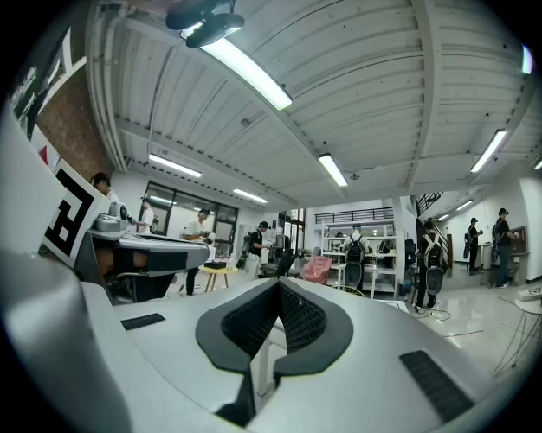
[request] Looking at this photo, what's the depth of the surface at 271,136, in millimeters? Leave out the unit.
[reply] 1930
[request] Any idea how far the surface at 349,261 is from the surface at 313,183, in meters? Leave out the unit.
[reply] 2.174
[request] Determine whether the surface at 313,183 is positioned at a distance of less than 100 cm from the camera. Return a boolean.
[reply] False
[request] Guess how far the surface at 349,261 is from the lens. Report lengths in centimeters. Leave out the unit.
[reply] 210.5
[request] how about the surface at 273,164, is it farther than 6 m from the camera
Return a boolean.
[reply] False
